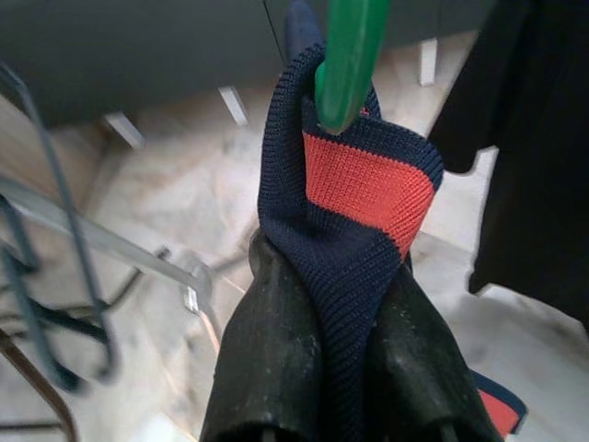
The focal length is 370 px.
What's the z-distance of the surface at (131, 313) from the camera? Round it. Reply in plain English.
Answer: Relative to the camera, the surface at (131, 313) sits at a depth of 0.93 meters.
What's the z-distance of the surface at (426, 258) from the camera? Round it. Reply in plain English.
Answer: Relative to the camera, the surface at (426, 258) sits at a depth of 0.81 meters.
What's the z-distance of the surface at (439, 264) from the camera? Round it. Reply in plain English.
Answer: Relative to the camera, the surface at (439, 264) sits at a depth of 0.79 meters.
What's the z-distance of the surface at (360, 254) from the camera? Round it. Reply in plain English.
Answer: Relative to the camera, the surface at (360, 254) sits at a depth of 0.07 meters.
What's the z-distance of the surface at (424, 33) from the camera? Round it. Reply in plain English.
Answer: Relative to the camera, the surface at (424, 33) sits at a depth of 0.85 meters.
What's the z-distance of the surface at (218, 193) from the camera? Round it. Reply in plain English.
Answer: Relative to the camera, the surface at (218, 193) sits at a depth of 1.05 meters.
